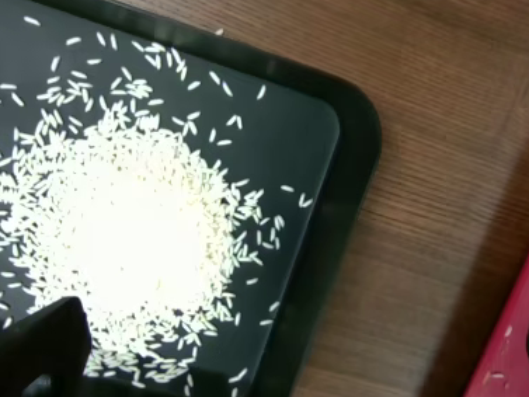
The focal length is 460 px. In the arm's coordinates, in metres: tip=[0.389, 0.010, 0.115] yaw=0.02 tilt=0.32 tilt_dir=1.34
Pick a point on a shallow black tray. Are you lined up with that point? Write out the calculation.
Shallow black tray: at (344, 136)
Where the gripper would land: (288, 192)
Offset right in the image ≈ 0.026 m
Offset up in the image ≈ 0.027 m
Image right, in the arm's axes = (cos(yaw), sin(yaw)) = (cos(0.02), sin(0.02)) = (1.000, 0.020)
Image up, in the arm's axes = (-sin(yaw), cos(yaw)) = (-0.020, 1.000)
Move = offset right · image right + offset up · image up = 0.026 · (1.000, 0.020) + 0.027 · (-0.020, 1.000) = (0.025, 0.028) m
Goal = tip + move = (0.389, 0.010) + (0.025, 0.028) = (0.414, 0.038) m
Distance to move = √(0.025² + 0.028²) = 0.038 m
Lined up (within 0.02 m)? 0.038 ≥ 0.02, so no
